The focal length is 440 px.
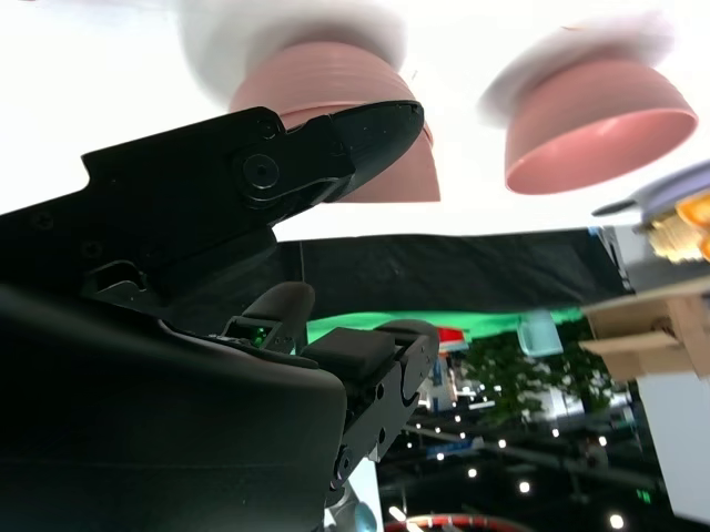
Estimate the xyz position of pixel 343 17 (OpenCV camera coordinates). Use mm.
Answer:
(-7, -126, 217)

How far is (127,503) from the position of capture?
0.06 meters

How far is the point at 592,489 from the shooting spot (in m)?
4.47

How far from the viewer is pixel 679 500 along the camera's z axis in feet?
6.64

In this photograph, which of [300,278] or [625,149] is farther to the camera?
[300,278]

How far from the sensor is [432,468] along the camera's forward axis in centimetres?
568.3

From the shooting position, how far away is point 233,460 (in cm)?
6.8

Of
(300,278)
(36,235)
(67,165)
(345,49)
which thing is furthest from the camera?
(300,278)

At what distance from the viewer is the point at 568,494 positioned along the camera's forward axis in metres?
4.54

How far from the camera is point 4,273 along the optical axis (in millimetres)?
63

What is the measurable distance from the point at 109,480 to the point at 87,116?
272 mm

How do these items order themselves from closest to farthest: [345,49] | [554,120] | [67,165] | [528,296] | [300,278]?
1. [345,49]
2. [554,120]
3. [67,165]
4. [300,278]
5. [528,296]

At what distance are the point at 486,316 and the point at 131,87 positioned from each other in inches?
30.47

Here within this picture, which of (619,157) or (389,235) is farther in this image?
(389,235)

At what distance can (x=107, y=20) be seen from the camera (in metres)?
0.20

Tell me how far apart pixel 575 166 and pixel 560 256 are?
616 millimetres

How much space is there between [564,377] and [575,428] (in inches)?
65.07

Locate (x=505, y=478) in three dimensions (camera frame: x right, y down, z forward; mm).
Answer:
(1745, 2485, 5146)

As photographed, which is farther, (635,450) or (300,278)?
(635,450)

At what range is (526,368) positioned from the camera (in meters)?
3.62

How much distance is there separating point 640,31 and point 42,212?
0.32m

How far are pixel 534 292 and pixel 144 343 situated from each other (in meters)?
0.93

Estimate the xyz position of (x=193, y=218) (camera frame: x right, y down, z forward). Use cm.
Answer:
(-3.0, -0.9, 8.1)
